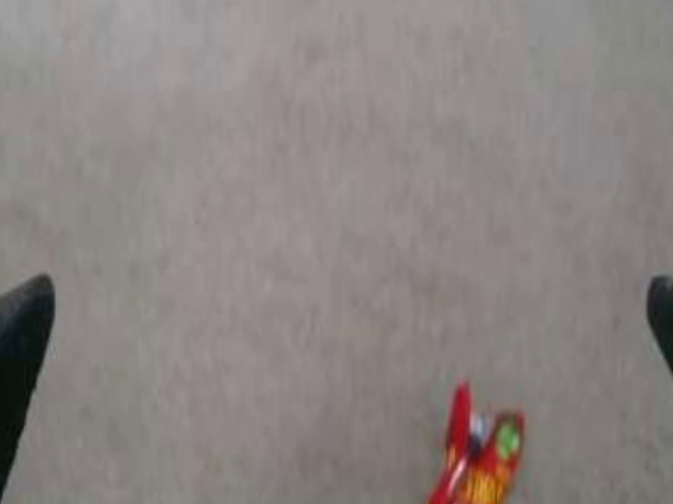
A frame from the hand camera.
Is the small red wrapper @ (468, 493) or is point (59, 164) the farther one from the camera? Point (59, 164) is further away.
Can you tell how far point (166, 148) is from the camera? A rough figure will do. Close to 15 inches.
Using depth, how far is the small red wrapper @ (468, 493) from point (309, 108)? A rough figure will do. It's about 8 inches.
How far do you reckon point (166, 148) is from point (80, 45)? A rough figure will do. I get 3 inches.
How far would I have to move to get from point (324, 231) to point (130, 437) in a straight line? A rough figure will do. roughly 5 inches
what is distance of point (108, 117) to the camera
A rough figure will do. About 15 inches.
